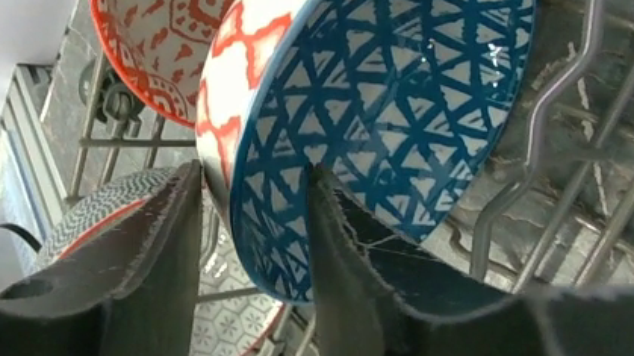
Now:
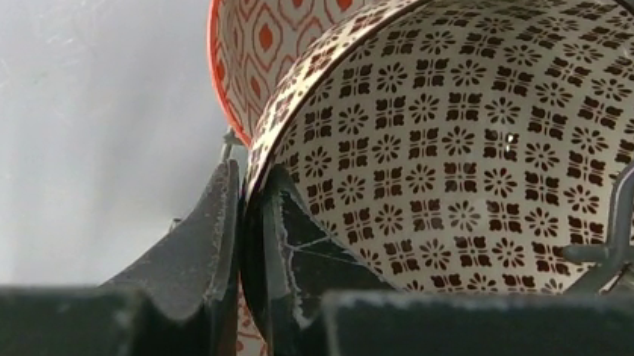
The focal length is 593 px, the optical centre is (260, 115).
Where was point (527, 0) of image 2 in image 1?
moved
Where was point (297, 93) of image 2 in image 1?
moved
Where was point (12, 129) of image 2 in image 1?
out of view
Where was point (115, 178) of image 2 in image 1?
out of view
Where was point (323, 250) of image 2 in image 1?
on the gripper
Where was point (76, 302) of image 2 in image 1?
on the gripper
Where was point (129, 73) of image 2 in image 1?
out of view
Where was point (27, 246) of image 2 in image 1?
out of view
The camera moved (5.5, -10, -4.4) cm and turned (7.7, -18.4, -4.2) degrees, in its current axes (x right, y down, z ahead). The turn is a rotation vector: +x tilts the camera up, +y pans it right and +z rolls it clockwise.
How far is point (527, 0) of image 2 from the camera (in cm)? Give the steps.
Match in image 1: it moved, so can't triangulate
Depth ≈ 14.6 cm
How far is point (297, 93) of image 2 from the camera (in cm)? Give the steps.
Match in image 1: it moved, so can't triangulate
Depth ≈ 12.7 cm
